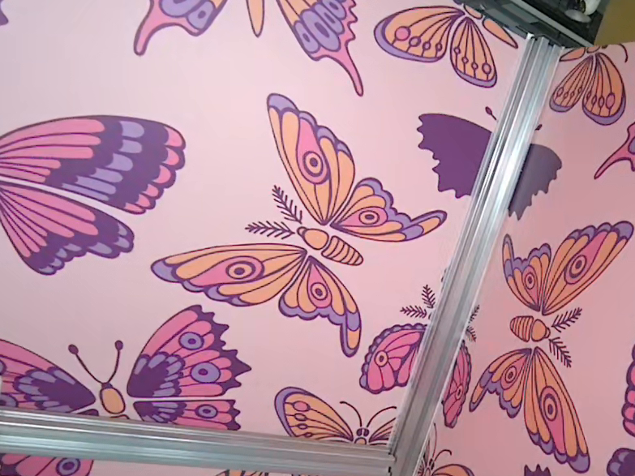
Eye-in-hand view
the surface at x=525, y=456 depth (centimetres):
49.9
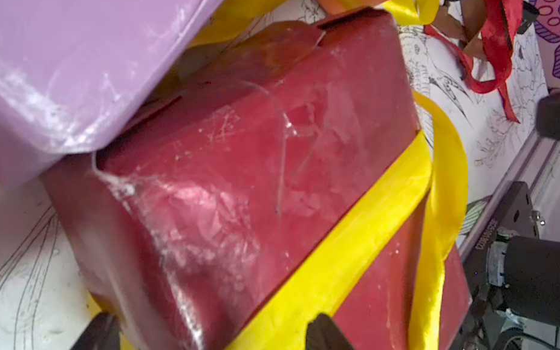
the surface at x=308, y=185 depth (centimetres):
13.0
